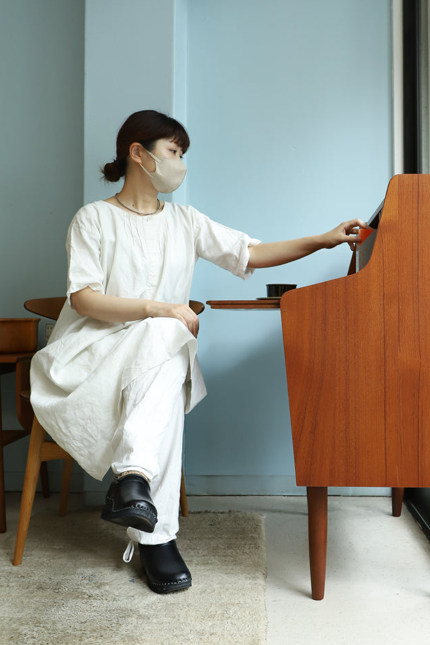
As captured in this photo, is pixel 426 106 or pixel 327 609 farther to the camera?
pixel 426 106

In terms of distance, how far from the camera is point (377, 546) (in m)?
1.75

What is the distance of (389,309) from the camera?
1327mm

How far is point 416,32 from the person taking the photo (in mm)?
2175

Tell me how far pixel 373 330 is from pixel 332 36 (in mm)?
1458

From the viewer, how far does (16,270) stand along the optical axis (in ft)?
8.02

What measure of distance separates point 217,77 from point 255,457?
56.8 inches

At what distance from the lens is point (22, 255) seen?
8.02ft

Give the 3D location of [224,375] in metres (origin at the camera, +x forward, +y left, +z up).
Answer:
(2.35, -0.04, -0.20)

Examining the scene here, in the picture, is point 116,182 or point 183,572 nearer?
point 183,572

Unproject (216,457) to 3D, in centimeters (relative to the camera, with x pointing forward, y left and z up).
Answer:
(236, -1, -51)

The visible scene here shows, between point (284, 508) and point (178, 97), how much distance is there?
4.96ft

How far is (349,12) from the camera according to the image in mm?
2293

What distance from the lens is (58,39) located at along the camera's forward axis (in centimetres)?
240

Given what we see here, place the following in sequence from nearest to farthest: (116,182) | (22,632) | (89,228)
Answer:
1. (22,632)
2. (89,228)
3. (116,182)

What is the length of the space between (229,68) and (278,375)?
1176 mm

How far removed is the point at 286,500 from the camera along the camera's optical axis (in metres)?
2.28

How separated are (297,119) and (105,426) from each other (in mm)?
1387

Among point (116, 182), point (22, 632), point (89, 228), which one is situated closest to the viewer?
point (22, 632)

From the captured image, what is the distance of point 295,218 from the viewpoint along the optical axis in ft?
7.59

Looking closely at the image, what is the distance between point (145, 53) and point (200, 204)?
0.56 m

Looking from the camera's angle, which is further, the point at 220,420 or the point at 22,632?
the point at 220,420

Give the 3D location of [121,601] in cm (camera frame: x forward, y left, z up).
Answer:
(143, 21, -63)
